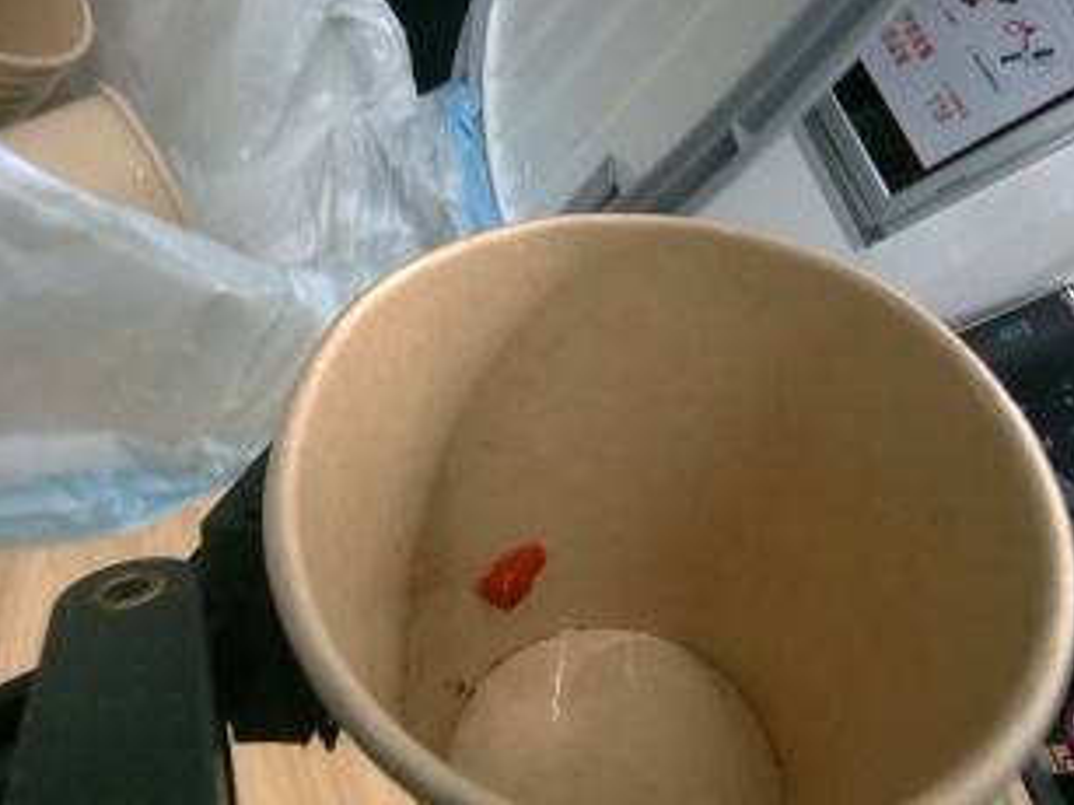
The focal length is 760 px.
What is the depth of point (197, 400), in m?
0.18
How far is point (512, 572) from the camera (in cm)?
12.9
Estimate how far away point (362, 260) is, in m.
0.22
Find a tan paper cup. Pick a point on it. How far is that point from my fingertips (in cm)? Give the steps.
Where the fingertips would meet: at (617, 429), depth ≈ 11.2 cm
Tan paper cup: at (634, 393), depth ≈ 11.3 cm
Ahead = object depth − fingertip depth = 11.3 − 11.2 = 0.1 cm
Right of the fingertips ≈ 0.3 cm
Down from the fingertips ≈ -0.5 cm
Total distance = √(ahead² + right² + down²) = √(0.1² + 0.3² + (-0.5)²) = 0.6 cm
